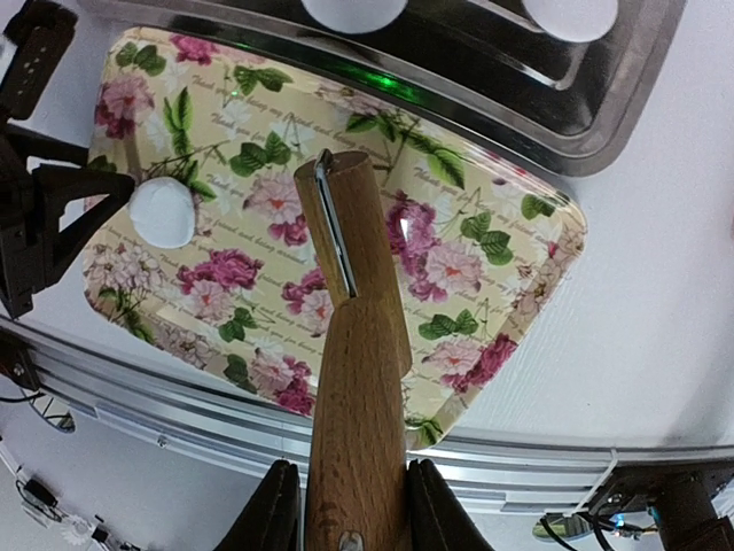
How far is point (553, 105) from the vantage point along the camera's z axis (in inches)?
6.95

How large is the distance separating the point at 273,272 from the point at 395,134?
111mm

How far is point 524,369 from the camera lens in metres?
0.252

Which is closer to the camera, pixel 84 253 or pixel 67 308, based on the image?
pixel 84 253

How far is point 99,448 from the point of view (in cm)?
37.9

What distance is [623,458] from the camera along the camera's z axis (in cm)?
27.4

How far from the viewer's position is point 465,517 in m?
0.067

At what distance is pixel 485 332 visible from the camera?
24.1 cm

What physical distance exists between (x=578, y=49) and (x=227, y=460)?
0.407m

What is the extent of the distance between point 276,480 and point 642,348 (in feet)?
0.901

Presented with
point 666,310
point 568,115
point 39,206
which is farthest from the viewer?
point 666,310

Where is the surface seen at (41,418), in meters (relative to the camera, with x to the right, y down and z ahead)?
(-0.418, 0.187, 0.383)

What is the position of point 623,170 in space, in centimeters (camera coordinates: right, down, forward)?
(15.1, -6.0, 18.5)

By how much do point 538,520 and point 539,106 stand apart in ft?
1.234

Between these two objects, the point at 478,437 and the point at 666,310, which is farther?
the point at 478,437

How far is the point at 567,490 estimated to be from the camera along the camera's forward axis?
0.970 feet

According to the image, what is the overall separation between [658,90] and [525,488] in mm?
324

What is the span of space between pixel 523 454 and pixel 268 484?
0.278 metres

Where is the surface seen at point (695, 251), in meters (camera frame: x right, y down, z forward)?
(0.224, -0.016, 0.196)

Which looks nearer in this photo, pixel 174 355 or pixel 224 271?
pixel 224 271

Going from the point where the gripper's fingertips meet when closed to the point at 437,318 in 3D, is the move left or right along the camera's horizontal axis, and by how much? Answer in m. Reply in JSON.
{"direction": "right", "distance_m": 0.047}

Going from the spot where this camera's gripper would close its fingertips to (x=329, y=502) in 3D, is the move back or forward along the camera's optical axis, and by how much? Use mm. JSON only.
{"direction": "back", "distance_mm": 21}

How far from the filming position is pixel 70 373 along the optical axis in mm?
322

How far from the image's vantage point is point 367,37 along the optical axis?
0.575 feet

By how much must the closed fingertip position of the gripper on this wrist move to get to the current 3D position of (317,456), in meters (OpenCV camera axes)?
(-0.012, -0.009, -0.008)

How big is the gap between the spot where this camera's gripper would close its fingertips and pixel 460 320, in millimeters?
160

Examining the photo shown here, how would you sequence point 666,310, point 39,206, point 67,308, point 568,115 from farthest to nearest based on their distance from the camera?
1. point 67,308
2. point 666,310
3. point 568,115
4. point 39,206
